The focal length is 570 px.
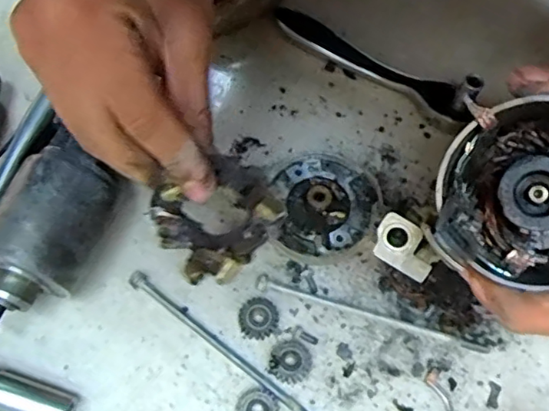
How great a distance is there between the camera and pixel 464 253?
19.6 centimetres

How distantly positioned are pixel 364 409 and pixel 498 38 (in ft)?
0.893

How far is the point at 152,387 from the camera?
290 millimetres

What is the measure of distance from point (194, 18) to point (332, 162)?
13.7 cm

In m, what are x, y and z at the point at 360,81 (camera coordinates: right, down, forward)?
(0.057, -0.083, 0.383)

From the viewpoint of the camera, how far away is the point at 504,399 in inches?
11.68

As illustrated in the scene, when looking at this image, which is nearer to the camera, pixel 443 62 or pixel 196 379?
pixel 196 379

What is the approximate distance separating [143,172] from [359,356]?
14.9 centimetres

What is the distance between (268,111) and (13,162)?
0.503 ft

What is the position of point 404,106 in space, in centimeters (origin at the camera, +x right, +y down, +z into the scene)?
(8.4, -6.5, 37.4)

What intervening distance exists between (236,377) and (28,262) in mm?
117

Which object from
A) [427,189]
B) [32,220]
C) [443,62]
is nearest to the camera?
[32,220]

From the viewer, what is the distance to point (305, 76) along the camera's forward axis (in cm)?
38.2

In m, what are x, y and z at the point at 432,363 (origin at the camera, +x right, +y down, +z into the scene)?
(0.083, 0.083, 0.303)

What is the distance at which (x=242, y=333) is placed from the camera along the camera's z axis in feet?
0.993

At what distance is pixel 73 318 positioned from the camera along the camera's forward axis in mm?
302

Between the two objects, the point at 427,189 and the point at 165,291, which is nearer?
the point at 165,291

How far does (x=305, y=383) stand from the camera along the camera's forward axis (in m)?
0.295

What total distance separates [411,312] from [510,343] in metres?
0.055

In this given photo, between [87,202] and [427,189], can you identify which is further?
[427,189]

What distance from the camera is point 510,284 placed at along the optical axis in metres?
0.192

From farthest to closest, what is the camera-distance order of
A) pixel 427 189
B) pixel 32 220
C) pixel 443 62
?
pixel 443 62, pixel 427 189, pixel 32 220

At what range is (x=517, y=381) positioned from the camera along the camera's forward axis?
0.301 m
